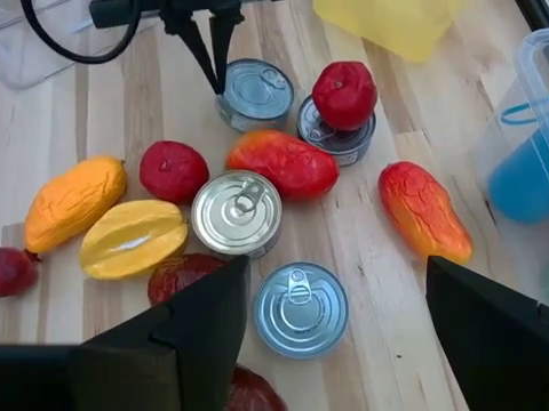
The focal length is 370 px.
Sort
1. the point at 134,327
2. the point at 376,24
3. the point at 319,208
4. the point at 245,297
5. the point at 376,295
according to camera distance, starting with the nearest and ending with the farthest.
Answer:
1. the point at 134,327
2. the point at 245,297
3. the point at 376,295
4. the point at 319,208
5. the point at 376,24

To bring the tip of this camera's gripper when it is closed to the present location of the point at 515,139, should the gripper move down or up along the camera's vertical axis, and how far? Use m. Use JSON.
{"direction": "up", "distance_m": 0.083}

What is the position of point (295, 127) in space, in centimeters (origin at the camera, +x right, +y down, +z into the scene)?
(2.6, -9.3, 44.1)

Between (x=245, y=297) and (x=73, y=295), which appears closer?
(x=245, y=297)

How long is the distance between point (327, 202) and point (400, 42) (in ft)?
0.746

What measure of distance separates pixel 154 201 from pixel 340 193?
0.192m

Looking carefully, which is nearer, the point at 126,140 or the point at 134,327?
the point at 134,327

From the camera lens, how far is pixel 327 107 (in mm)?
362

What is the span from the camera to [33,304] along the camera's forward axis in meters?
0.386

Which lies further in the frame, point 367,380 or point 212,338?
point 367,380

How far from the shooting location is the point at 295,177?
1.199ft

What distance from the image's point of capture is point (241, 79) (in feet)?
1.407

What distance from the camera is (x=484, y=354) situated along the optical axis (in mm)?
73

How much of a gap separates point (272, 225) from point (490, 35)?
396mm

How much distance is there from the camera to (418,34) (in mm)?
424

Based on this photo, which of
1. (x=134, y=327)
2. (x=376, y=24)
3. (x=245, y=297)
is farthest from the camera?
(x=376, y=24)

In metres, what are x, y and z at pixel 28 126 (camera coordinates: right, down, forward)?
(-0.294, -0.095, 0.468)

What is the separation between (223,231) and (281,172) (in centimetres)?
8.0

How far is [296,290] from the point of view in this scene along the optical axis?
341 mm

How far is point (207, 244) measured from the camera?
0.351 m

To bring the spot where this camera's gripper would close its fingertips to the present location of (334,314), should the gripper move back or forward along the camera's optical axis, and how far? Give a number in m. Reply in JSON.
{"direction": "forward", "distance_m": 0.222}

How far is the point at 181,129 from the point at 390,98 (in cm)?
25.6

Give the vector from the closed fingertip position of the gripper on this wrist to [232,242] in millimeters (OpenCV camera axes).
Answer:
(-58, 15, 243)

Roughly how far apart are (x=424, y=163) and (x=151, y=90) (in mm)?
343

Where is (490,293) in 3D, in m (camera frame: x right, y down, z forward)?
(0.046, 0.019, 0.075)

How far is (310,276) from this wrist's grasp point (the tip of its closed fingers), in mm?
242

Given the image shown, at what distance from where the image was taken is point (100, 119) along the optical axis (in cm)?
46.4
